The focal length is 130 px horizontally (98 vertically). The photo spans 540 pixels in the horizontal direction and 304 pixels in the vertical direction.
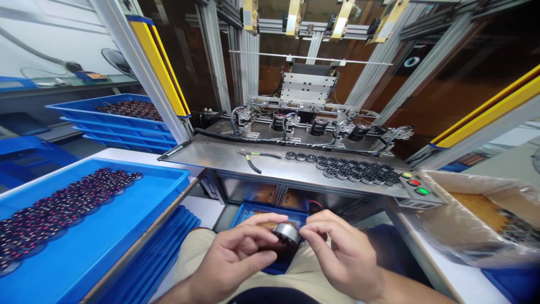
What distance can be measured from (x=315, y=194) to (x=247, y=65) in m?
1.421

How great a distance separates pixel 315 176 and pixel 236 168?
245 mm

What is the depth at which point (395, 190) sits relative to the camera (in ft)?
1.298

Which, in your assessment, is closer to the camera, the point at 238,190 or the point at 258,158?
the point at 258,158

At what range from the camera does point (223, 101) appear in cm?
81.4

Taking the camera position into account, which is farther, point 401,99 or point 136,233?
point 401,99

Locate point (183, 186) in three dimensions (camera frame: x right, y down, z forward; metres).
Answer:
(-0.305, 0.150, 0.448)

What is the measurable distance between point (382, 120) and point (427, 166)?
0.461 m

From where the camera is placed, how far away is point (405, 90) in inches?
25.98

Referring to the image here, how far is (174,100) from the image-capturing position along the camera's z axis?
39.3cm

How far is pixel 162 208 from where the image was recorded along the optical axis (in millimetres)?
383

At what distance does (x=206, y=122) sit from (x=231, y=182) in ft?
1.948

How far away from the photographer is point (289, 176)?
38.7 centimetres

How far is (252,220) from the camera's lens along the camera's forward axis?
0.636 ft

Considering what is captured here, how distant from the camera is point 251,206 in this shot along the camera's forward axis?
41.33 inches

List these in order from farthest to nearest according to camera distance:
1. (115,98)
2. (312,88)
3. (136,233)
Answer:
(115,98) → (312,88) → (136,233)

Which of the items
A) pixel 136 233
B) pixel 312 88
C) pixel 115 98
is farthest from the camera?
pixel 115 98

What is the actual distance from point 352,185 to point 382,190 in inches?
3.84

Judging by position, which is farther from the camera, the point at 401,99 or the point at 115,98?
the point at 115,98

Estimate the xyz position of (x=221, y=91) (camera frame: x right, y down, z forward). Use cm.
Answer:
(-29.7, -47.3, 77.0)

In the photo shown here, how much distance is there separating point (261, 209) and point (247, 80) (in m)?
1.358

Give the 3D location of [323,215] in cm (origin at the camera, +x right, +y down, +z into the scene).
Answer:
(7.0, 11.2, 17.8)

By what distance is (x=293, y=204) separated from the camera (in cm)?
124.3
